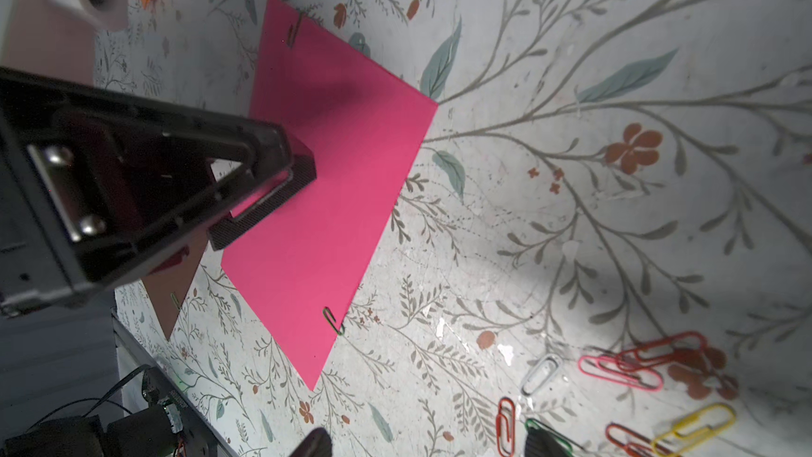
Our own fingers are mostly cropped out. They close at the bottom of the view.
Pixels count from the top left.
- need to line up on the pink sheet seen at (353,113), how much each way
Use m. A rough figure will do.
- 0.05 metres left / 0.08 metres up
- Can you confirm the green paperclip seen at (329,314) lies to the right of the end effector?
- no
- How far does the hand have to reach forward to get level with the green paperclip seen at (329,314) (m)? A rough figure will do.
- approx. 0.12 metres
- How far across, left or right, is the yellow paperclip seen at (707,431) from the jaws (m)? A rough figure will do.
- 0.09 metres right
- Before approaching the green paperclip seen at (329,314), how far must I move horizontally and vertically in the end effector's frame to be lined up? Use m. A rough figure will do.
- 0.07 metres left / 0.04 metres down
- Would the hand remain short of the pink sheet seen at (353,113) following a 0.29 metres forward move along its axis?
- no
